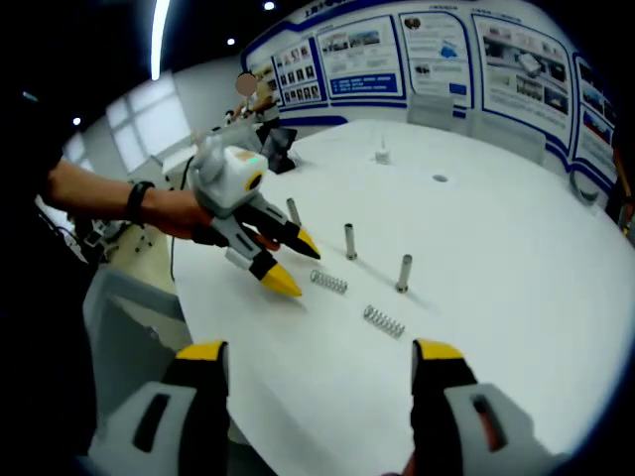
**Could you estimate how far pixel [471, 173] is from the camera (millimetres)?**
Approx. 442 mm.

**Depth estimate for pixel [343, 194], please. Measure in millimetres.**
Approx. 441 mm.

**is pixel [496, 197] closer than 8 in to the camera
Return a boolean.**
False

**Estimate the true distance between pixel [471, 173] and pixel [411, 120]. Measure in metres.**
Approx. 1.540 m.

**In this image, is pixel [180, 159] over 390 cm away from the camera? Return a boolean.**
False

